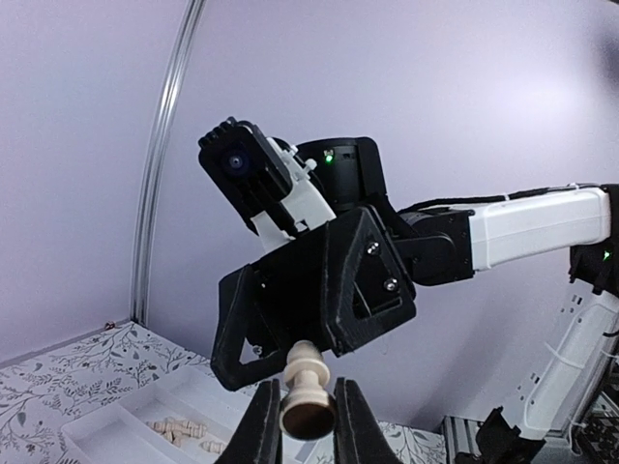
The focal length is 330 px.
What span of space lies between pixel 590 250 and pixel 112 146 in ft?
2.622

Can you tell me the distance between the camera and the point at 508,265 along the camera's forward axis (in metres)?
0.502

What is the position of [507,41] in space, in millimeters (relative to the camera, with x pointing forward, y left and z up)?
(466, -372, 345)

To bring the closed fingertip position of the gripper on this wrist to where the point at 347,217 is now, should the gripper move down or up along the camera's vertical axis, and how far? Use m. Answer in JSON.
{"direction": "up", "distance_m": 0.056}

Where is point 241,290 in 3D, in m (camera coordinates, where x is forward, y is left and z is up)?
(0.169, 0.034, -0.033)

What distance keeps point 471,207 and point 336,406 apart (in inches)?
9.60

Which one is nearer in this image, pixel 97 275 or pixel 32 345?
pixel 32 345

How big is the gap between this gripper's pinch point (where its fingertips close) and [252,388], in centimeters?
52.7

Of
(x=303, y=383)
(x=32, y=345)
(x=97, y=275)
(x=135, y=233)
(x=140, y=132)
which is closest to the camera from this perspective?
(x=303, y=383)

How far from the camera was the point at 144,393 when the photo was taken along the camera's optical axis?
1.376 feet

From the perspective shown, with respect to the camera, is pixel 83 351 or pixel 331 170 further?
pixel 83 351

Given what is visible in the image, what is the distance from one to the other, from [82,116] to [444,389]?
0.847m

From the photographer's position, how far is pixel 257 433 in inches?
2.53

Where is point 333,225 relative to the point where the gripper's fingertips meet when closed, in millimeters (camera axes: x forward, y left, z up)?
(68, -13, 53)

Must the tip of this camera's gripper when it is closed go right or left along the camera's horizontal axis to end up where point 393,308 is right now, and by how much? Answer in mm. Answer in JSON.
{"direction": "right", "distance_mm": 42}

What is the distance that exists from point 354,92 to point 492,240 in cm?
41.0

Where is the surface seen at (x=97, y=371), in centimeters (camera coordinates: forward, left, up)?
(45.7, 36.4, -25.1)

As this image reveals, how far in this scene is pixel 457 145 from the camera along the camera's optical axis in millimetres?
513

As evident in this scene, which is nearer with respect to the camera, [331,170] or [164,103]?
[331,170]

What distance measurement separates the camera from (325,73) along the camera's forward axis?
0.575m

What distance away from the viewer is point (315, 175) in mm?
251

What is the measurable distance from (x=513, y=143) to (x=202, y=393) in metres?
0.685

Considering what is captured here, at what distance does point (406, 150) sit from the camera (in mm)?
540

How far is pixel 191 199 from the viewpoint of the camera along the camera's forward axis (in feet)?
2.228

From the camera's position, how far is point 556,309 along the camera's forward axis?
47.8 cm

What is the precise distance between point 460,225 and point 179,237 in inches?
23.78

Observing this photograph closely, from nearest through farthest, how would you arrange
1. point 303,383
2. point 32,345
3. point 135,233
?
point 303,383, point 32,345, point 135,233
